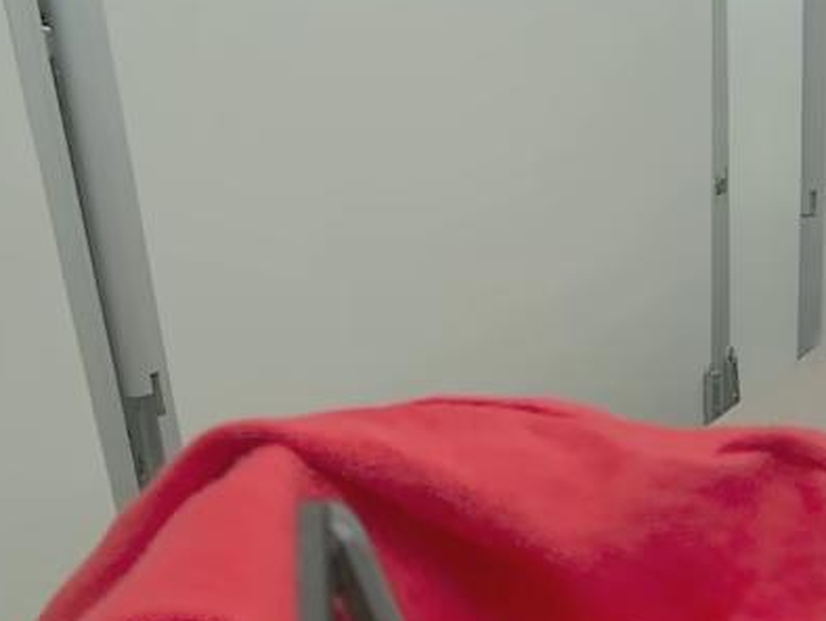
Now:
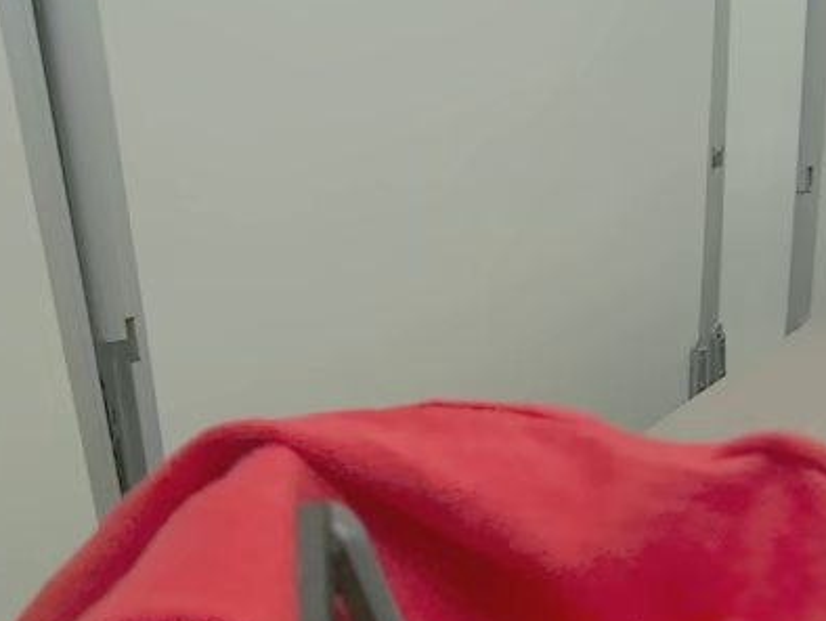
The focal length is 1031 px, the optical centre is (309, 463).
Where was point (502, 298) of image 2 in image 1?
[513, 330]
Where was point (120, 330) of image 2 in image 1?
[146, 384]
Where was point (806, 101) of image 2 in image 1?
[807, 125]
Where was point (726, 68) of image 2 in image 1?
[727, 95]
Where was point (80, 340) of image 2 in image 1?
[106, 390]
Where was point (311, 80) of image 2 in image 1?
[322, 129]
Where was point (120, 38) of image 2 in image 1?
[138, 98]
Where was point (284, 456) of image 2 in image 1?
on the gripper
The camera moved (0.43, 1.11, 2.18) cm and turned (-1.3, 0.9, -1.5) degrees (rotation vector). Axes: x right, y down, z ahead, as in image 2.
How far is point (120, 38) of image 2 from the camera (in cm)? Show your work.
Match in image 1: (138, 98)
Lens distortion: small
With the camera's turn undone = (138, 98) rotated by (1.3, -0.9, 1.5) degrees = (130, 66)
Disparity in y = 66 - 38 = 28 px
Pixels from centre = 66 - 463 = -397 px
Depth = (focal length × move down - pixels from centre × move ahead) / disparity = (1031 × 1.11 - (-397) × 2.18) / 28 = (1144.41 - (-865.46)) / 28 = 2009.87 / 28 = 71.8 cm
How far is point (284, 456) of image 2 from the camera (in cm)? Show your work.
Match in image 1: it moves with the camera, so can't triangulate
Estimated depth ≈ 10.3 cm
